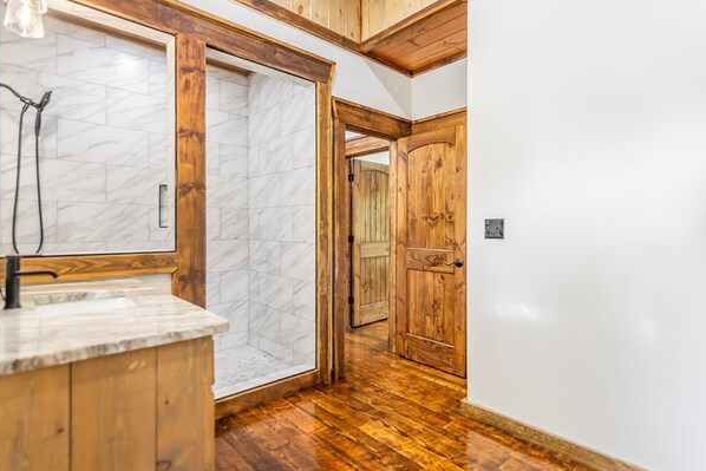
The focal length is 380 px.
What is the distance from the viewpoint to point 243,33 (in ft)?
7.93

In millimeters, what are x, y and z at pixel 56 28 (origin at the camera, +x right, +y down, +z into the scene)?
(-2133, -1485, 2741)

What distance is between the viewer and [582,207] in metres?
1.94

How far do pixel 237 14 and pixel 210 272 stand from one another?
7.25 feet

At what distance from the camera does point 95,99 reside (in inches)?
115

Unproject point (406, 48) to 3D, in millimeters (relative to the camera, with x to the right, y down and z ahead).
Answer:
(432, -1504, 3093)

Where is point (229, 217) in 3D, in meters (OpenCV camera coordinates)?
(-1.20, -0.17, 3.74)

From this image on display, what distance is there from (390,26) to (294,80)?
83 centimetres

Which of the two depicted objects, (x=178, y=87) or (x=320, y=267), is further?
(x=320, y=267)

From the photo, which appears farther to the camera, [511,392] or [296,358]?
[296,358]

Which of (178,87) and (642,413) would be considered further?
(178,87)

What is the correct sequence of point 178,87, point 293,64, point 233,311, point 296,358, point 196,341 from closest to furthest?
point 196,341 < point 178,87 < point 293,64 < point 296,358 < point 233,311

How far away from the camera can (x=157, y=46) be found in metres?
3.10

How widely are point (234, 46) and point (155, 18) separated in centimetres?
46

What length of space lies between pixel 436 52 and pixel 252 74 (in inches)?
71.1

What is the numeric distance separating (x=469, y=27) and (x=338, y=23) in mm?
1066

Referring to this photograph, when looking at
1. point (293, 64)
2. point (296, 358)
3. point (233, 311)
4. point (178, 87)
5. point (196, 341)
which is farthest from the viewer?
point (233, 311)

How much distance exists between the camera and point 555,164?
204 cm

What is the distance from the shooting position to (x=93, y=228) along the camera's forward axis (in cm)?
294

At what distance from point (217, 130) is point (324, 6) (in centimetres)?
153

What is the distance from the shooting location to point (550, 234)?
205cm

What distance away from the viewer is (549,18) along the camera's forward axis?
2056 millimetres

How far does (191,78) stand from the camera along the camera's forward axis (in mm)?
2195
